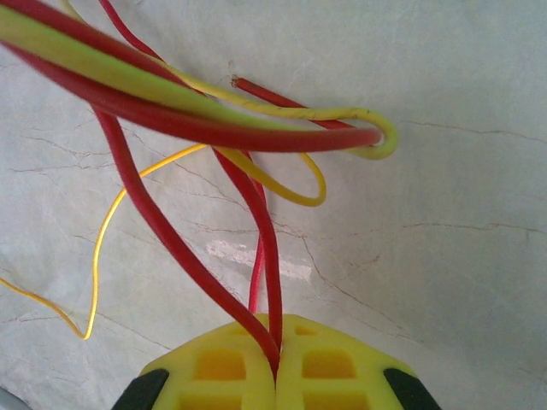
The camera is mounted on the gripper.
[request] What's the length of the vector from the spot at pixel <342, 193> to the table @ <444, 213>?
[reply] 28 mm.
[request] Is the separation between the table @ <444, 213> and the camera under 220 mm?
[reply] Yep.
[request] Estimate how far from the lens the spot at pixel <62, 121> is.
[reply] 147 mm.
[request] camera to the spot at pixel <161, 295> distance pls
[reply] 143 mm.
[request] Please tell me the depth of the spot at pixel <318, 21> as seen from the camera.
[reply] 93 mm.
[request] What is the distance between the spot at pixel <62, 121> and the spot at pixel <482, 213>, measured point to point?
[reply] 163 mm.
[request] Find the distance between the spot at pixel <342, 193> and the camera.
[reply] 101 mm.
